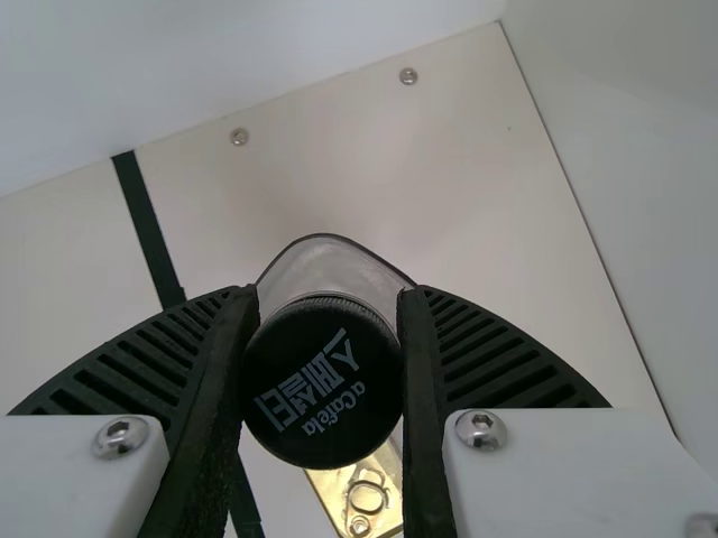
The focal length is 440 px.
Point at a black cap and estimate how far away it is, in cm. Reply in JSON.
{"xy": [320, 391], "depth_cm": 9.6}
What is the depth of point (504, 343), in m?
0.089
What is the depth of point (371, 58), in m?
0.336
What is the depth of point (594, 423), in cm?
6.5
